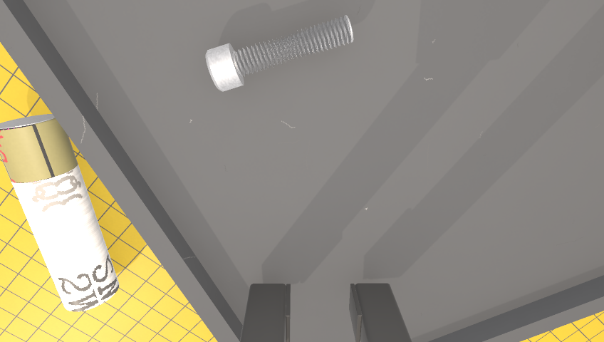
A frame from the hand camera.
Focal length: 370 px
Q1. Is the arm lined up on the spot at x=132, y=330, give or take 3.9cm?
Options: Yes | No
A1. No

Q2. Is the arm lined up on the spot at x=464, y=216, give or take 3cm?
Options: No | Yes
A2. No

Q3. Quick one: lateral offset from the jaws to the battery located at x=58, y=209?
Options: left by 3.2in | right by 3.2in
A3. left by 3.2in

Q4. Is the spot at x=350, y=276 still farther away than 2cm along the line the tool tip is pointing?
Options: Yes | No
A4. No

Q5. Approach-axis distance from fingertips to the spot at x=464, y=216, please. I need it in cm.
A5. 0.8cm

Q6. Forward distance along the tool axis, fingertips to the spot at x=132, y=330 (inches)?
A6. 0.3in

